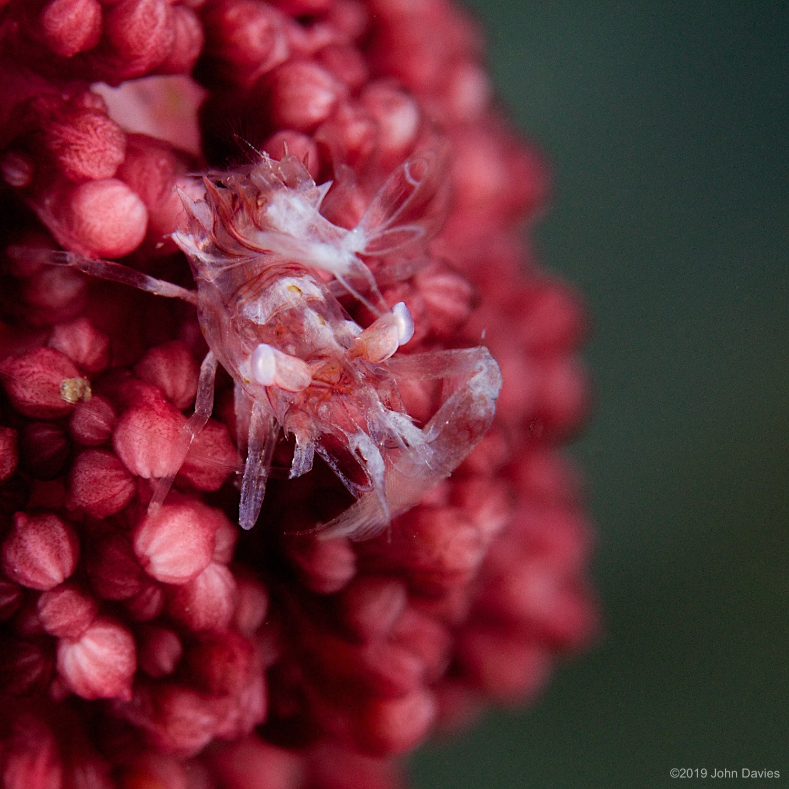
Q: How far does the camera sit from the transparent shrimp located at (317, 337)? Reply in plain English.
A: The camera is separated from the transparent shrimp located at (317, 337) by 3.2 centimetres.
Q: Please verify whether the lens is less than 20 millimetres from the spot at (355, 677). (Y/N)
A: N
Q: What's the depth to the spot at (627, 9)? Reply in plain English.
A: The z-distance from the camera to the spot at (627, 9) is 4.4 centimetres.
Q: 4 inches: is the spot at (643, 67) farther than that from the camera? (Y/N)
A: N
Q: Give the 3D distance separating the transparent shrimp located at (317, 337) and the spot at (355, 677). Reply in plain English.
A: The direct distance between the transparent shrimp located at (317, 337) and the spot at (355, 677) works out to 1.1 centimetres.
